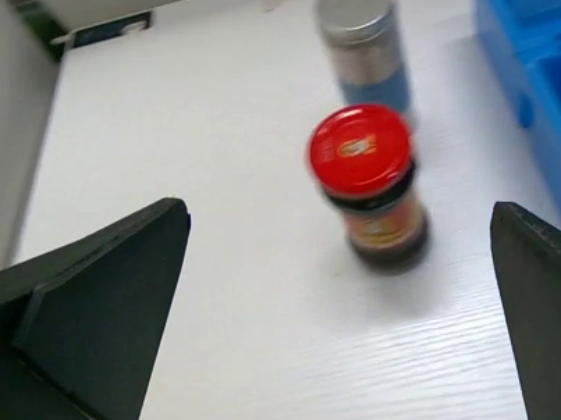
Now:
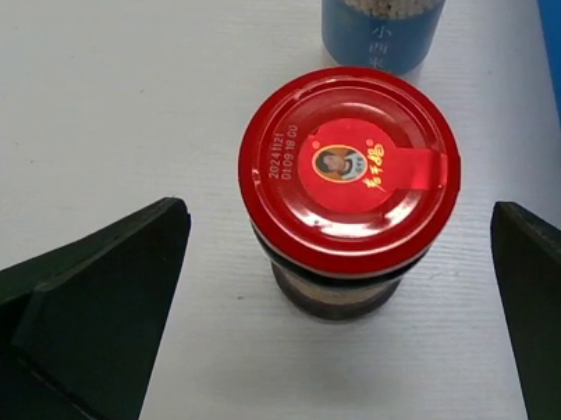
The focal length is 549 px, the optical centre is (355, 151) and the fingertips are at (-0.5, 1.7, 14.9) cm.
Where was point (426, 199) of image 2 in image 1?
[398, 150]
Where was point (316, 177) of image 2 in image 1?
[343, 156]
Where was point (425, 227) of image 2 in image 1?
[401, 161]
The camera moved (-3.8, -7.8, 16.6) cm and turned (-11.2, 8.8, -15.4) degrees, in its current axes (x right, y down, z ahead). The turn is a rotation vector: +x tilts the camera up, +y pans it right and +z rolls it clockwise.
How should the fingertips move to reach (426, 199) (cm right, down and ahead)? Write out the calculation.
In image 1: (398, 150)
Lens distortion: small
Corrected for the turn = (398, 150) rotated by (11.2, -8.8, 15.4) degrees = (328, 43)
Disparity in y = 43 − 199 = -156 px
Pixels from centre = 43 − 151 = -108 px
Depth = (focal length × move down − pixels from centre × move ahead) ÷ disparity = (549 × (-7.8) − (-108) × 16.6) ÷ (-156) = (-4282.2 − (-1792.8)) ÷ (-156) = -2489.4 ÷ (-156) = 16.0 cm
Right of the camera = (x − centre x) × depth ÷ focal length = (426 − 355) × 16.0 ÷ 549 = 2.1 cm
Down from the camera = (y − centre y) × depth ÷ focal length = (199 − 151) × 16.0 ÷ 549 = 1.4 cm
Offset = (right, down, depth) − fingertips = (2.1, 1.4, 16.0) − (-0.5, 1.7, 14.9) = (2.6, -0.3, 1.1) cm
Between the fingers? maybe
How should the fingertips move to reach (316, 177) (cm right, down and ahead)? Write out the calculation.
In image 1: (343, 156)
Lens distortion: small
Corrected for the turn = (343, 156) rotated by (11.2, -8.8, 15.4) degrees = (271, 33)
Disparity in y = 33 − 177 = -144 px
Pixels from centre = 33 − 151 = -118 px
Depth = (focal length × move down − pixels from centre × move ahead) ÷ disparity = (549 × (-7.8) − (-118) × 16.6) ÷ (-144) = (-4282.2 − (-1958.8)) ÷ (-144) = -2323.4 ÷ (-144) = 16.1 cm
Right of the camera = (x − centre x) × depth ÷ focal length = (316 − 355) × 16.1 ÷ 549 = -1.1 cm
Down from the camera = (y − centre y) × depth ÷ focal length = (177 − 151) × 16.1 ÷ 549 = 0.8 cm
Offset = (right, down, depth) − fingertips = (-1.1, 0.8, 16.1) − (-0.5, 1.7, 14.9) = (-0.6, -0.9, 1.2) cm
Between the fingers? maybe
